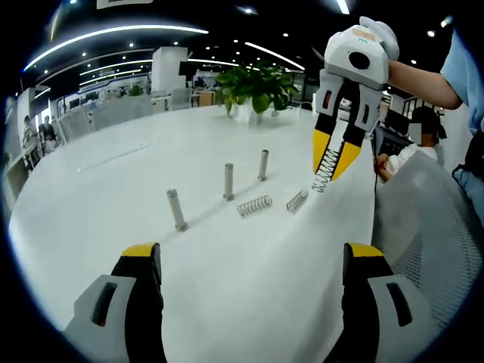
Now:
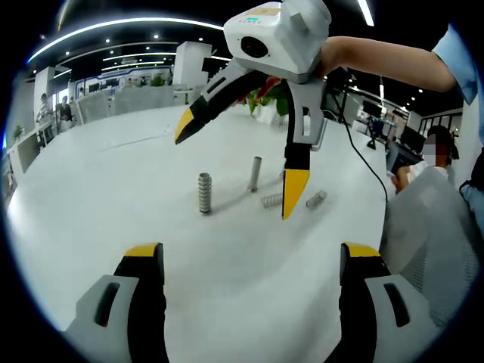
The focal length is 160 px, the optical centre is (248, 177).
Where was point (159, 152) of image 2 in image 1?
[137, 166]
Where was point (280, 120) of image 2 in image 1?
[258, 118]
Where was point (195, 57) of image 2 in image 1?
[171, 61]
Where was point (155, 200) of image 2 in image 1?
[134, 218]
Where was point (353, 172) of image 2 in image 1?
hidden
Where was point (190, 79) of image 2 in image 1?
[168, 85]
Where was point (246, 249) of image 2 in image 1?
[225, 261]
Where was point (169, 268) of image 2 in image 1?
hidden
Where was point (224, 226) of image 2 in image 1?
[201, 239]
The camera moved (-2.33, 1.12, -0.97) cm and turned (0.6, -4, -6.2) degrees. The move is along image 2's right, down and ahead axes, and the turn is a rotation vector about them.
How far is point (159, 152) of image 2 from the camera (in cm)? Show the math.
Match in image 1: (137, 166)
Lens distortion: too large to triangulate
Depth ≈ 34.2 cm
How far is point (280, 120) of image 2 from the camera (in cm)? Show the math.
Match in image 1: (258, 118)
Lens distortion: small
Corrected for the turn = (258, 118) rotated by (-0.6, 4, 6.2) degrees = (275, 121)
Parallax in x = 275 - 280 = -5 px, too small to triangulate
Depth ≈ 72.5 cm
